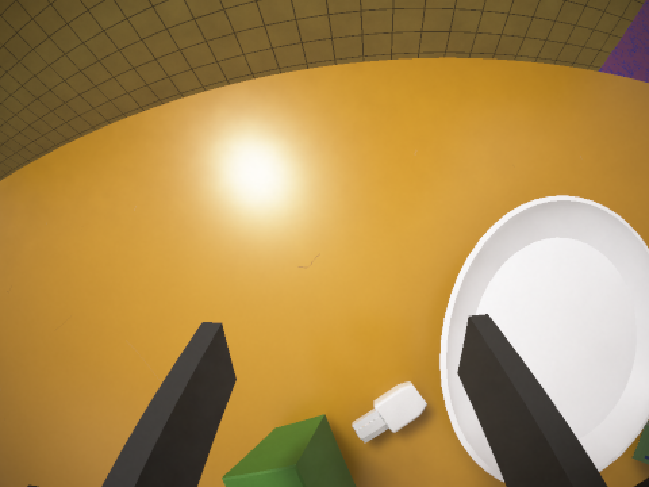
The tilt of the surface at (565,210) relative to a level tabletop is 48 degrees.
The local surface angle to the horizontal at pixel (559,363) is 0 degrees.
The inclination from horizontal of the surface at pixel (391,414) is 2 degrees.
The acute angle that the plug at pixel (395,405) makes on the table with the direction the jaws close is 33 degrees.
